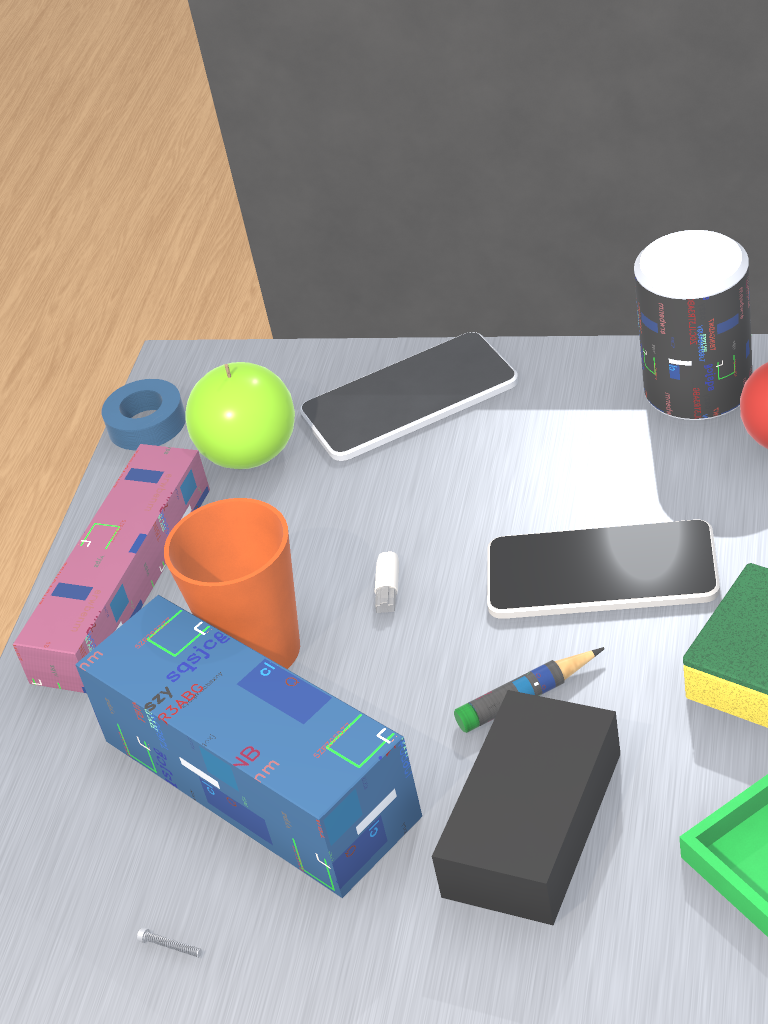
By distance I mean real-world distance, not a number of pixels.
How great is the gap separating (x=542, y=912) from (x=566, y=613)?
0.225 meters

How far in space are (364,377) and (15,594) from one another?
1.047 m

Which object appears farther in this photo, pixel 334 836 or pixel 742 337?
pixel 742 337

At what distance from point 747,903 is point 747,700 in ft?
0.435

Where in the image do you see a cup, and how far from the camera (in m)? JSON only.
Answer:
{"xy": [233, 554], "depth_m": 1.132}

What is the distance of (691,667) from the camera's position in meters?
1.039

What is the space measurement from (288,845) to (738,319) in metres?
0.459

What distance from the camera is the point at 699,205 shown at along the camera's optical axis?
1.568 m

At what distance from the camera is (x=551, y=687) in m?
1.077

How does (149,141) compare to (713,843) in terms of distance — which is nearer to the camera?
(713,843)

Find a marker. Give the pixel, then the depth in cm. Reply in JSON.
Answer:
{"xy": [522, 684], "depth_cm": 107.1}

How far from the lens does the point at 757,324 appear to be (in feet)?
5.386

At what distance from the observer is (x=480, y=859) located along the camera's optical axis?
957 millimetres

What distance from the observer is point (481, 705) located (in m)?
1.064

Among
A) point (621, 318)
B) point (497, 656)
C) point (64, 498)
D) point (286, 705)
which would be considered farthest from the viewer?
point (64, 498)

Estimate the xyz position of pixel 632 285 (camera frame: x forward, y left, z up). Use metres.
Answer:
(1.639, -0.223, 0.203)

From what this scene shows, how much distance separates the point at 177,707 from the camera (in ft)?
3.363

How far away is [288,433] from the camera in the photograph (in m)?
1.259

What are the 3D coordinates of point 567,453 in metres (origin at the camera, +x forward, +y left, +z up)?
(1.238, -0.124, 0.040)
